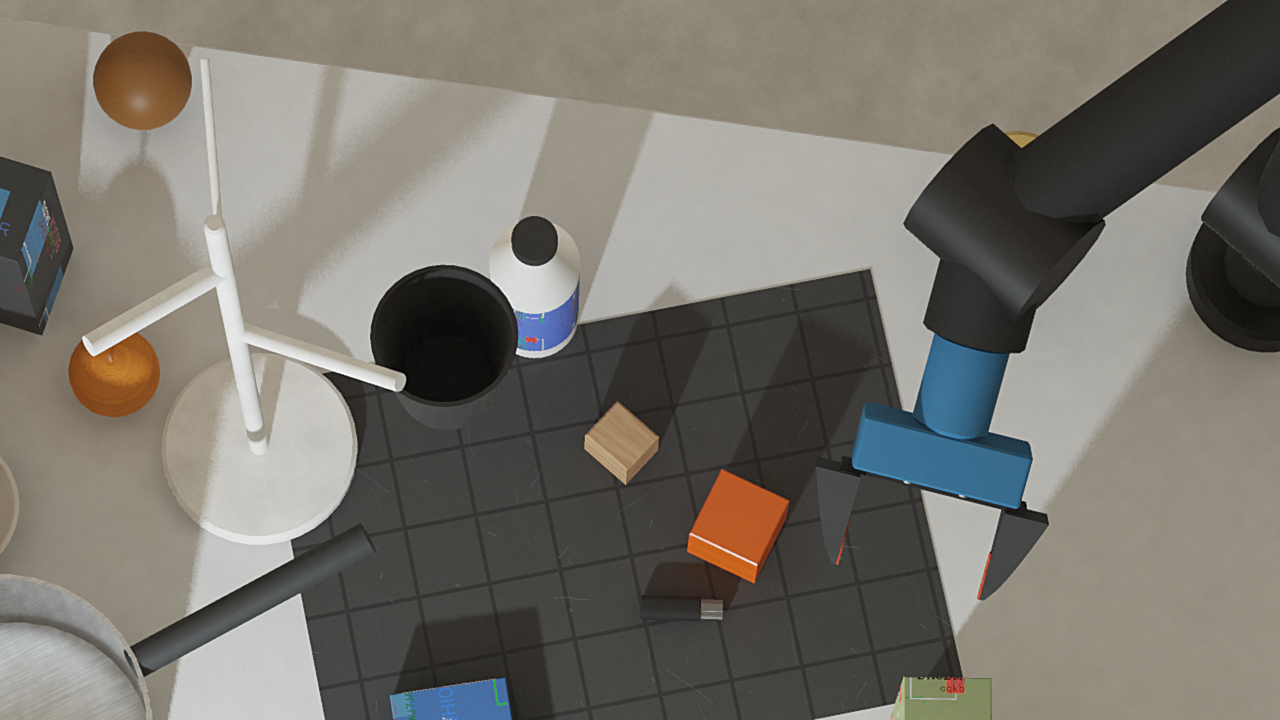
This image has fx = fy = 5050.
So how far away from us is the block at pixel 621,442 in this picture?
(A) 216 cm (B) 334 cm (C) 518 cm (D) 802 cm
B
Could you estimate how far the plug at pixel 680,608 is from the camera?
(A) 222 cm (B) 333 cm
B
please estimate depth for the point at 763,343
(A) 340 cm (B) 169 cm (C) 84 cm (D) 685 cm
A
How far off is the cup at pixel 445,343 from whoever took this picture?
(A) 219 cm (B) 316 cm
B
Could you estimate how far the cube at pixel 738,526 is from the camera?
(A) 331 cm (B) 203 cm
A
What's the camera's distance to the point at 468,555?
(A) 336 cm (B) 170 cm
A
